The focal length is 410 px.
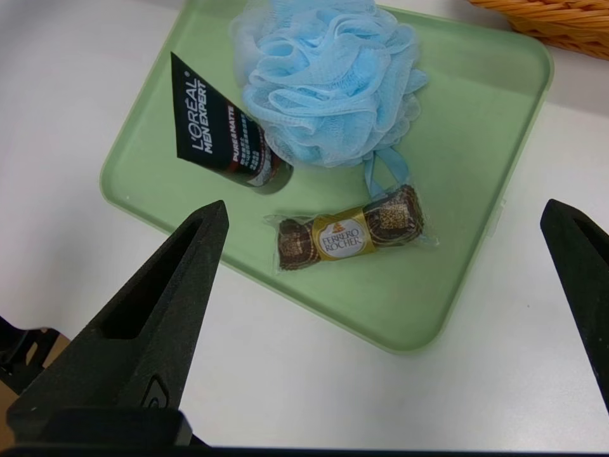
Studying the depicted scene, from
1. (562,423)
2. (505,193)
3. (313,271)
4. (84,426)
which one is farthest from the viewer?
(313,271)

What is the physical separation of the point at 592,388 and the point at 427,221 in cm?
15.9

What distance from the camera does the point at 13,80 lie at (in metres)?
0.58

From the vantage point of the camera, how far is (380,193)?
31.0 centimetres

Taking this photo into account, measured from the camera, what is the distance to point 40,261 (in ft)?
1.59

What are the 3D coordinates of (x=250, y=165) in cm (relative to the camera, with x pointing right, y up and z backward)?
(-4.0, 4.7, -31.8)

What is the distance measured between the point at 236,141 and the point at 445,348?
21.6cm

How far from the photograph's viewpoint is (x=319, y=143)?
0.29 m

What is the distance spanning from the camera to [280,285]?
0.36 metres

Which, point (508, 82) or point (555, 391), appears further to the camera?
point (508, 82)

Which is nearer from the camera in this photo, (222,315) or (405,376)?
(405,376)

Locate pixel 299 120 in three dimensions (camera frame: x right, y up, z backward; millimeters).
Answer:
(-3, 73, -282)

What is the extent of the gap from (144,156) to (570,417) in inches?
17.54

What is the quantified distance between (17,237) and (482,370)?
51.8cm

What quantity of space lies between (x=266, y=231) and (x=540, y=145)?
237 mm

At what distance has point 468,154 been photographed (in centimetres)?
31.6

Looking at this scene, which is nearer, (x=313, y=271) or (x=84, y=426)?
(x=84, y=426)

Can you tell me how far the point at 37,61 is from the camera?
568mm

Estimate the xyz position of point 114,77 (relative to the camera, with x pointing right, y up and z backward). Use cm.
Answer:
(-22.0, 17.6, -50.4)

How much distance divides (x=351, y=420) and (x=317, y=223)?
15.3 centimetres

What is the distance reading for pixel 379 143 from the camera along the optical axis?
311 millimetres

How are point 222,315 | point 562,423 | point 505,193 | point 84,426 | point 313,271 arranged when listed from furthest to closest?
point 222,315
point 313,271
point 505,193
point 562,423
point 84,426

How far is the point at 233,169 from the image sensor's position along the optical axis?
0.30m
